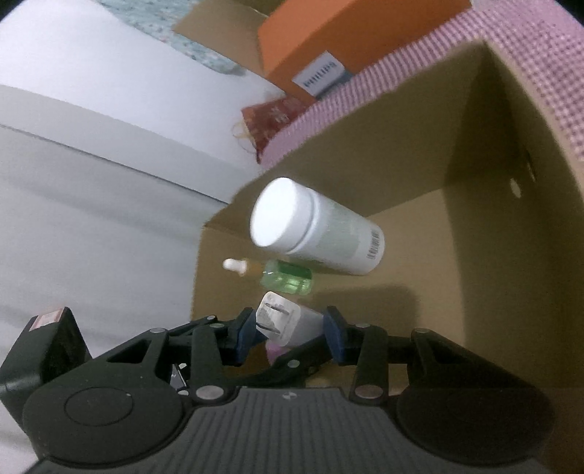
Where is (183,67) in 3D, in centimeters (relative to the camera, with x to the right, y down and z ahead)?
(-46.5, -78.4, 92.8)

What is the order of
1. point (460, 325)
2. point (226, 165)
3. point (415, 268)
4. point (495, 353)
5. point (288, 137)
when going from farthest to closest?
point (226, 165) → point (288, 137) → point (415, 268) → point (460, 325) → point (495, 353)

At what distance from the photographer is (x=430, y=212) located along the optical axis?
196mm

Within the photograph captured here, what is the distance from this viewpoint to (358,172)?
189 mm

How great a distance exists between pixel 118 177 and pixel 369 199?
1.097 m

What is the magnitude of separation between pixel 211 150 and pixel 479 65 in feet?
3.145

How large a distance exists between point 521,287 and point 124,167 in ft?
4.085

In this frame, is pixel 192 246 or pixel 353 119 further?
pixel 192 246

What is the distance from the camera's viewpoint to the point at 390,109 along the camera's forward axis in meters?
0.131

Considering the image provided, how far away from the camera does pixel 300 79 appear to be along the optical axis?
0.444 metres

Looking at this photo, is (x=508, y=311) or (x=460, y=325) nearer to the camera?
(x=508, y=311)

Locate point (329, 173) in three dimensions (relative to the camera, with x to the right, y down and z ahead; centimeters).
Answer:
(2.9, -5.4, 19.3)

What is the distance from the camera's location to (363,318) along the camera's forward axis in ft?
0.727

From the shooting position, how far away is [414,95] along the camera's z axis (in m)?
0.118

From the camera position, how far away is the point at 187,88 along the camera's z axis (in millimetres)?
916

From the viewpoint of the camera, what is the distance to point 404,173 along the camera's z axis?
18.3 centimetres

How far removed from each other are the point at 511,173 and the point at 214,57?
1.287m

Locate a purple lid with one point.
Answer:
(274,350)
